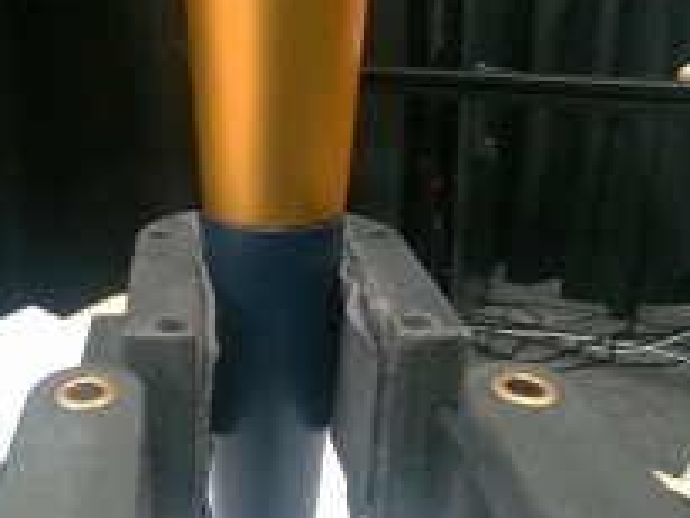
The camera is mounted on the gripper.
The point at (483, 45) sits 5.2 feet from the camera.
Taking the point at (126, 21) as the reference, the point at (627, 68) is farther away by 1.7 feet.
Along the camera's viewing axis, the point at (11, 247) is 4.0 feet out.
